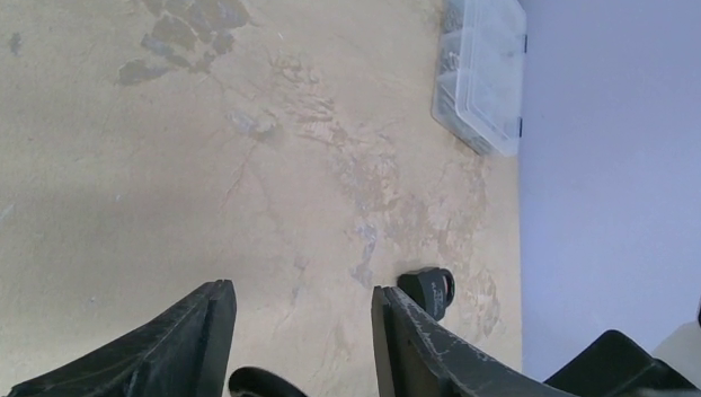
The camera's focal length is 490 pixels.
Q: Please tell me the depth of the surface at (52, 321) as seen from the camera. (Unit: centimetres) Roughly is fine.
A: 24 cm
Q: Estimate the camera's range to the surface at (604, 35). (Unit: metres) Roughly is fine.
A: 0.71 m
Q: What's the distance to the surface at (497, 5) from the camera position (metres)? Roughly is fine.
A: 0.59 m
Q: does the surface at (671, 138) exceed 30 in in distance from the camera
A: nope
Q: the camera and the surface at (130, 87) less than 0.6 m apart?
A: yep
